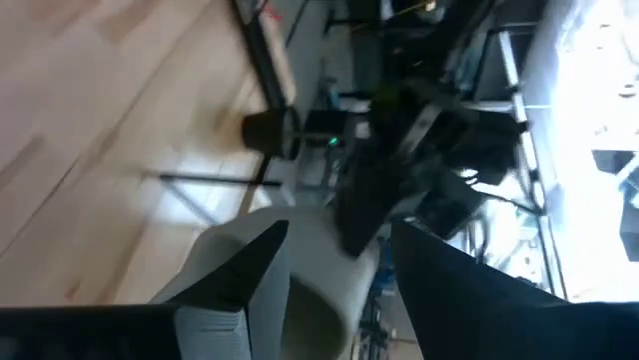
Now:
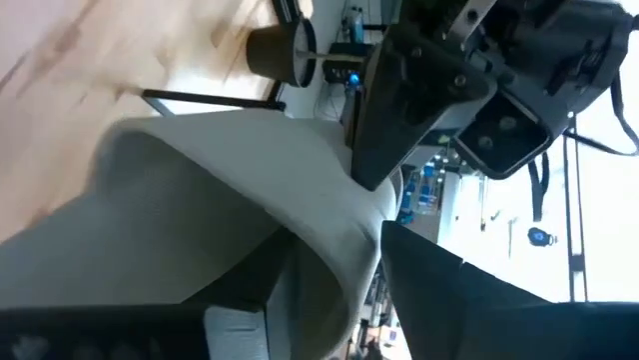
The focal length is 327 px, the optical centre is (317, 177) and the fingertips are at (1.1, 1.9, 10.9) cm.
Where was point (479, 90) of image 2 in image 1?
[416, 189]
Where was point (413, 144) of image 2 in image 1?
[381, 224]
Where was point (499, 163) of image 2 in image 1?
[443, 229]
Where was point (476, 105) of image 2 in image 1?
[418, 197]
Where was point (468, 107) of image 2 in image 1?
[413, 199]
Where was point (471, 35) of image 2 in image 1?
[412, 152]
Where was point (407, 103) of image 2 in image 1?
[376, 198]
